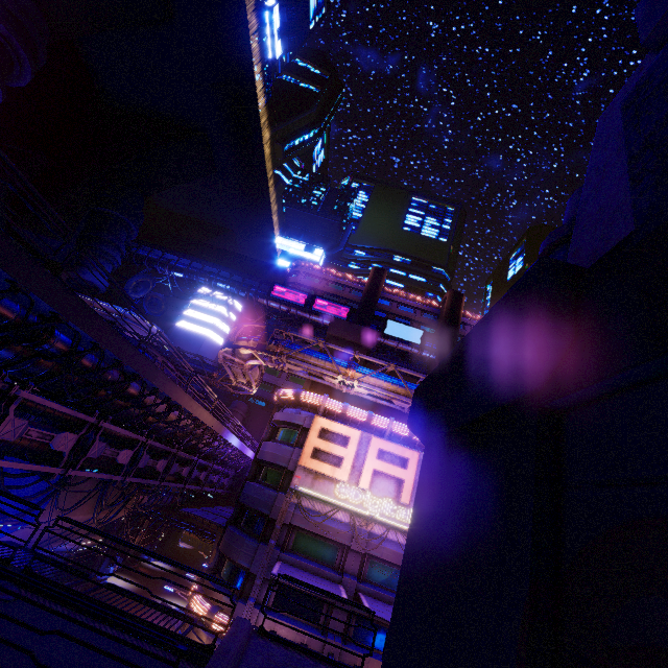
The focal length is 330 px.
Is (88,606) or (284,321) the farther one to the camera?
(284,321)

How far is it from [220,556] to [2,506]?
12736 mm

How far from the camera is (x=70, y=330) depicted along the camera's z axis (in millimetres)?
11102

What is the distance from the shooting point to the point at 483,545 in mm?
2771

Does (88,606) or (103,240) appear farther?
(103,240)

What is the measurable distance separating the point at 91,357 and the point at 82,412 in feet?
14.2

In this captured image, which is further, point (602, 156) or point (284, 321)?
point (284, 321)

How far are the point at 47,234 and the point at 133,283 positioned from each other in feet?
44.3

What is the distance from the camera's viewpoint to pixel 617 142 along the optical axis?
6.83 m

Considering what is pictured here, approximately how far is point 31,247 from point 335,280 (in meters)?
51.4

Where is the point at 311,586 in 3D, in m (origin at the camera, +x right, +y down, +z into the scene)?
(-0.57, 6.35, 8.41)

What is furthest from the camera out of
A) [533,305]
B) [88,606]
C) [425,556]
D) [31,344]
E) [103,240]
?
[103,240]

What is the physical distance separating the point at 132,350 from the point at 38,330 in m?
3.45

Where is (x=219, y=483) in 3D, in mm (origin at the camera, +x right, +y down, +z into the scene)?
(-13442, 17615, 39281)

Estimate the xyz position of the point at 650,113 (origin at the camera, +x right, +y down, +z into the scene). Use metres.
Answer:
(4.04, -2.82, 4.26)

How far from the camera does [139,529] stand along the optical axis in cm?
4969

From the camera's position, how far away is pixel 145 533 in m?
51.6

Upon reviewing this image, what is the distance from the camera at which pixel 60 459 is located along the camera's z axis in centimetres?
1375

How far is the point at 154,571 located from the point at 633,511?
66841mm

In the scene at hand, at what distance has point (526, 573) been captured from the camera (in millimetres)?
2174

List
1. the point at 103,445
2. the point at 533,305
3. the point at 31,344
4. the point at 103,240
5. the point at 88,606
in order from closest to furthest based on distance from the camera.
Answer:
the point at 533,305, the point at 88,606, the point at 31,344, the point at 103,445, the point at 103,240

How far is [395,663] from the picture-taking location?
12.3ft

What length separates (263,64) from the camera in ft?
217
